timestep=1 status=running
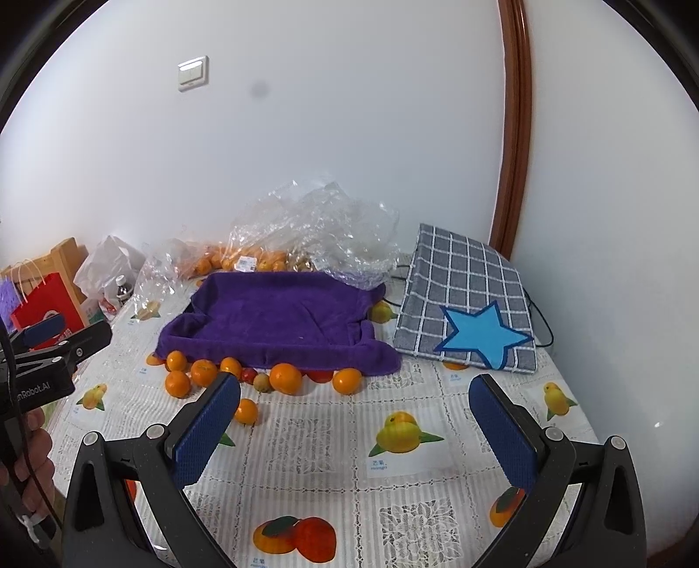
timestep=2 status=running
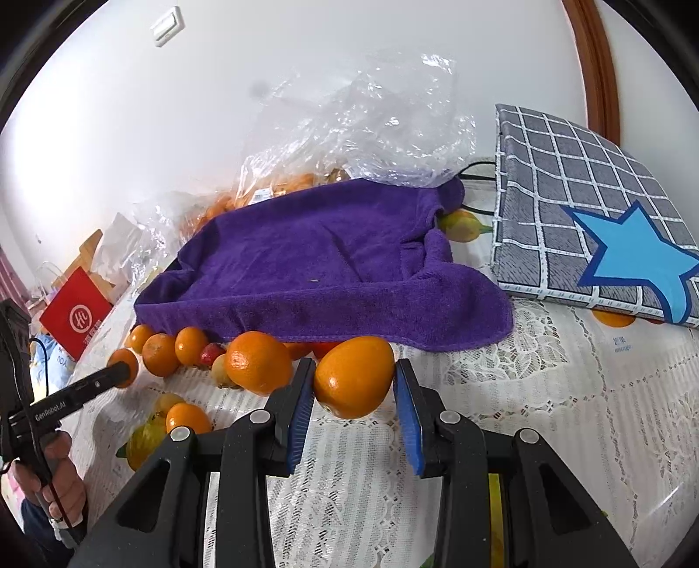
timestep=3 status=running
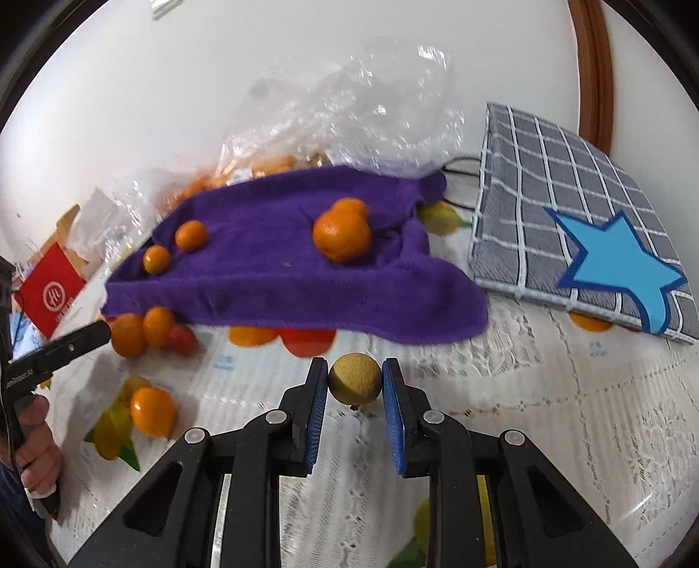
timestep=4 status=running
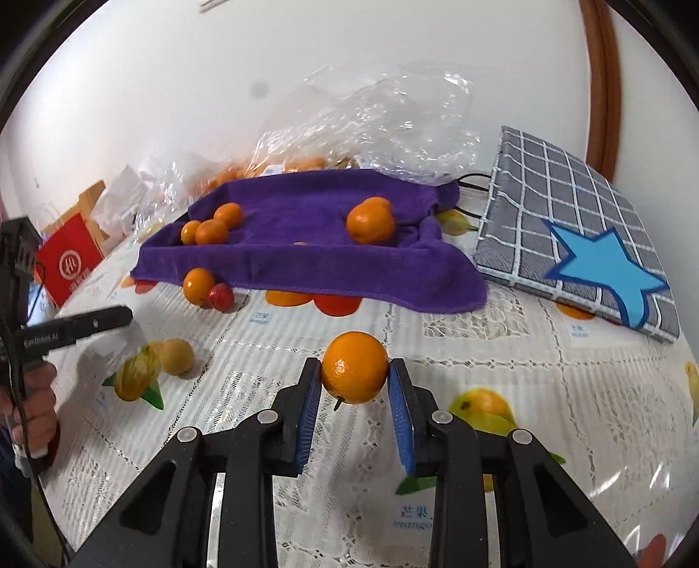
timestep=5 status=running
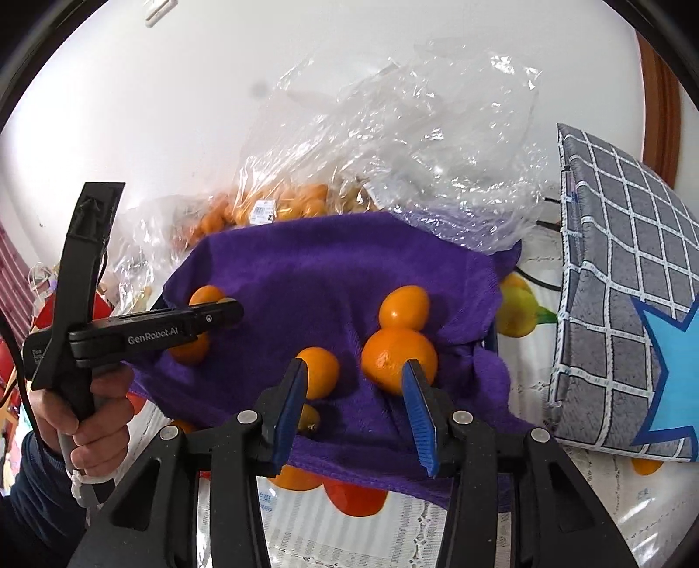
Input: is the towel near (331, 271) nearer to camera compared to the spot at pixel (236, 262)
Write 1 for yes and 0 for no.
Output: 1
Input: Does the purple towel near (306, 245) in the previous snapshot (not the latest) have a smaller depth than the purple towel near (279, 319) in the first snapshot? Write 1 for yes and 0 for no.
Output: 1
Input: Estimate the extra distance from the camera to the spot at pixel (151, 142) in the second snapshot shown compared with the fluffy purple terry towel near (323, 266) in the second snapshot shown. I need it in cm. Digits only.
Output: 21.0
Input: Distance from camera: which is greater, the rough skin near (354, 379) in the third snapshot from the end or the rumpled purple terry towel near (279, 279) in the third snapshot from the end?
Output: rumpled purple terry towel
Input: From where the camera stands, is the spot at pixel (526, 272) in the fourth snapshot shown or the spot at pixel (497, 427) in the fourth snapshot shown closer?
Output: spot at pixel (497, 427) in the fourth snapshot shown
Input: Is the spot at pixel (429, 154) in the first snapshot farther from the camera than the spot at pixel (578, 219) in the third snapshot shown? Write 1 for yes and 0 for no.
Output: 1
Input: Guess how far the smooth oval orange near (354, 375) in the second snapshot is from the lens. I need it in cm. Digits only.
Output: 10.2
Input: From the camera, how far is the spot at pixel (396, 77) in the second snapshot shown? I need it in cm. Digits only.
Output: 26.5
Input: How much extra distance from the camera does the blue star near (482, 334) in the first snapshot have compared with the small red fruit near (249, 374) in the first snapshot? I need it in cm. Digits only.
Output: 5.9
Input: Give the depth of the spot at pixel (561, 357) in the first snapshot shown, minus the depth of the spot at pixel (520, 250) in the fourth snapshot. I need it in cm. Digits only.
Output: 24.3
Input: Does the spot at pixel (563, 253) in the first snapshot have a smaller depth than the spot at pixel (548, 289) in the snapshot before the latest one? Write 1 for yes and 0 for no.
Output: 0
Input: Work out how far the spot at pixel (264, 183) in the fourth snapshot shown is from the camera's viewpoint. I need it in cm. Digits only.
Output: 38.1
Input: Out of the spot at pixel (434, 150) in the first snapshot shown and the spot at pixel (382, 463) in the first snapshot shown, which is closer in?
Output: spot at pixel (382, 463) in the first snapshot shown
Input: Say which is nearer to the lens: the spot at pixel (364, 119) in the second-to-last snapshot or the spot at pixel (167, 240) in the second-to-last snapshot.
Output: spot at pixel (167, 240) in the second-to-last snapshot
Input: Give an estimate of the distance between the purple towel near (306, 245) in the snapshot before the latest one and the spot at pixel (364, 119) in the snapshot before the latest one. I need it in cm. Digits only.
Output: 30.9
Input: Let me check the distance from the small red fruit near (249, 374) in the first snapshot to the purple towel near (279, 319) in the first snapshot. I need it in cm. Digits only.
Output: 13.6
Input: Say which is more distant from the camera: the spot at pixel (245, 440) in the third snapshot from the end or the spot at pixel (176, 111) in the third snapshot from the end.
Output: spot at pixel (176, 111) in the third snapshot from the end
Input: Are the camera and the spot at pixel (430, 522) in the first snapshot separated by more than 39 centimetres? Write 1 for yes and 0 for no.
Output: 0
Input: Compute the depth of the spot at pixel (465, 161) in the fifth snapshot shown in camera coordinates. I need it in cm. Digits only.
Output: 20.9
